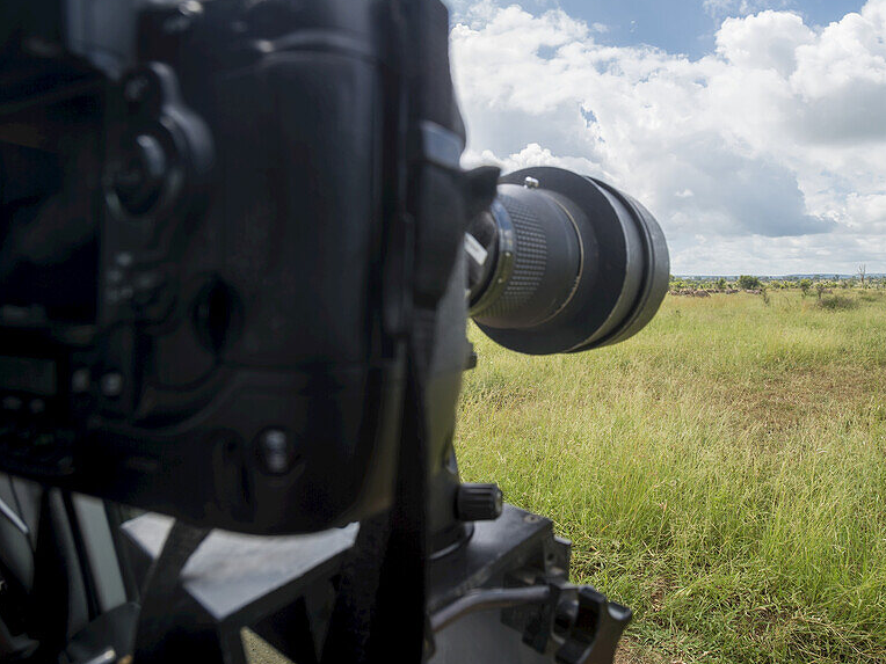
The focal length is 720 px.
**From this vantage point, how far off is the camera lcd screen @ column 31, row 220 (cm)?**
18.0

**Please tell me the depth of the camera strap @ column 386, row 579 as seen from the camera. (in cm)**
18.9

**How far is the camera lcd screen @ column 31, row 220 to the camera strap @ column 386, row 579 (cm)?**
12.8

